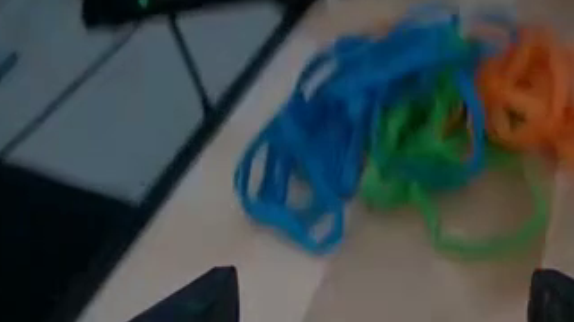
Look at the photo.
Ranking the surface at (x=422, y=226) and the surface at (x=258, y=2) by depth, the farther comes out as the surface at (x=258, y=2).
The surface at (x=208, y=145) lies at roughly 36.3 cm from the camera.
From the look of it, the surface at (x=419, y=84) is 26.9 cm from the camera.
The estimated distance from the surface at (x=458, y=160) to the surface at (x=258, y=2) is 32.8 cm.
The camera is separated from the surface at (x=249, y=15) by 51.6 cm.
